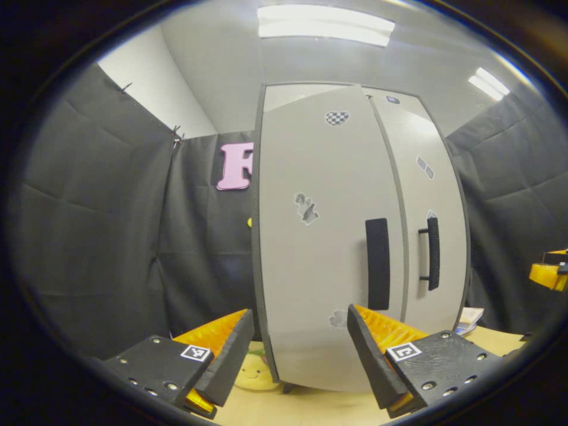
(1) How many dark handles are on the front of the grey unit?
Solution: There are two dark handles.
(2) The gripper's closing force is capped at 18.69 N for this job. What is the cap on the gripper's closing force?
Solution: 18.69 N
(3) nearer the camera? the point at (202, 286) or the point at (414, 116)
Solution: The point at (414, 116)
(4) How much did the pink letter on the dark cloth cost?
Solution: The photo doesn't show its price, so I can't tell.
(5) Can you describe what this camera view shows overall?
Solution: A fisheye view shows a two-jawed gripper with black and orange parts facing a grey cabinet-like unit with dark handles and a few stickers. Dark cloth hangs around it, with a pink letter on the cloth to the left. Bright lights shine from the ceiling above.
(6) What's the depth of the point at (404, 129) in this frame? Roughly is fine. Say it as you would aloud.
Solution: One hundred twenty-five millimetres
(7) How much distance separates the camera from the point near (295, 106)? Roughly is fine. Say it as you would aloud.
Solution: One hundred forty-one millimetres
